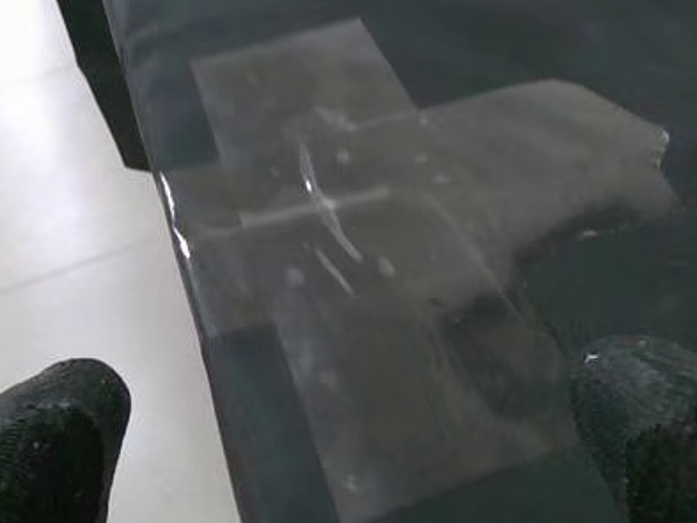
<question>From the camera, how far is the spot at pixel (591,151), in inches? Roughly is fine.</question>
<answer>9 in</answer>
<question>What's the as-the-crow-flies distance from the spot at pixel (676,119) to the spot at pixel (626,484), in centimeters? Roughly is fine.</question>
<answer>18 cm</answer>
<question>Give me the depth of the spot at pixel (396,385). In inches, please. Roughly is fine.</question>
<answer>7 in</answer>
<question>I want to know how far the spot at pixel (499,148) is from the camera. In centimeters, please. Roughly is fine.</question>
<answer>23 cm</answer>
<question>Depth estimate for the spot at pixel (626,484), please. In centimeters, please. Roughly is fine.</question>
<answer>9 cm</answer>
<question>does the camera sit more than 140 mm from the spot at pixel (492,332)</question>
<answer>yes</answer>
